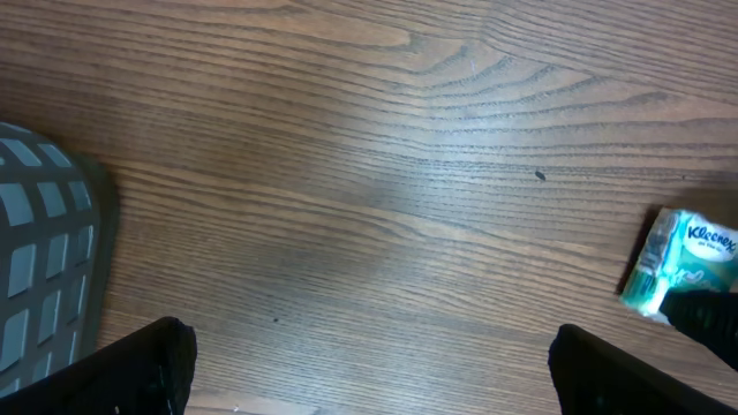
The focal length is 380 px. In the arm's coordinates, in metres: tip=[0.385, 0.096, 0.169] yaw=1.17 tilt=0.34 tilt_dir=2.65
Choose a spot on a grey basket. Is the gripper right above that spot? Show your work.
Grey basket: at (47, 271)
Where the gripper would land: (360, 226)
Offset right in the image: about -0.156 m
Offset up in the image: about -0.011 m
Image right, in the arm's axes = (cos(yaw), sin(yaw)) = (cos(1.17), sin(1.17)) = (0.390, 0.921)
Image up, in the arm's axes = (-sin(yaw), cos(yaw)) = (-0.921, 0.390)
Move = offset right * image right + offset up * image up = -0.156 * (0.390, 0.921) + (-0.011) * (-0.921, 0.390) = (-0.051, -0.148) m
Goal = tip + move = (0.385, 0.096) + (-0.051, -0.148) = (0.334, -0.052) m
Length of the move = sqrt((-0.051)^2 + (-0.148)^2) = 0.157 m
Lined up (within 0.02 m)? 0.157 >= 0.02, so no
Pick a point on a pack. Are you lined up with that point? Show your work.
Pack: at (683, 259)
Where the gripper would land: (360, 226)
Offset right in the image: about 0.218 m
Offset up in the image: about -0.016 m
Image right, in the arm's axes = (cos(yaw), sin(yaw)) = (cos(1.17), sin(1.17)) = (0.390, 0.921)
Image up, in the arm's axes = (-sin(yaw), cos(yaw)) = (-0.921, 0.390)
Move = offset right * image right + offset up * image up = 0.218 * (0.390, 0.921) + (-0.016) * (-0.921, 0.390) = (0.100, 0.195) m
Goal = tip + move = (0.385, 0.096) + (0.100, 0.195) = (0.485, 0.291) m
Length of the move = sqrt(0.100^2 + 0.195^2) = 0.219 m
Lined up (within 0.02 m)? 0.219 >= 0.02, so no
